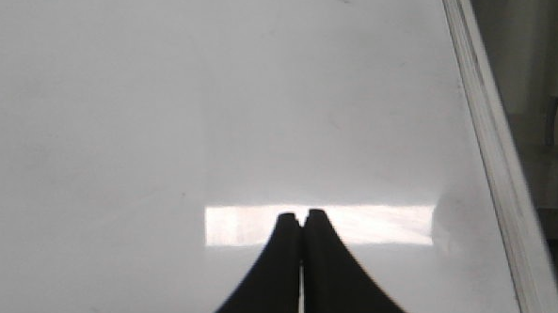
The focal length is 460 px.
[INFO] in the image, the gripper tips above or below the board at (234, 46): below
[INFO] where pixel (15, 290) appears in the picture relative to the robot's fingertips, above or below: below
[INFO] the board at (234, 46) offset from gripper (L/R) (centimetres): left: 4.3
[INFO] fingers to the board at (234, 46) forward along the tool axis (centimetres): 20.7
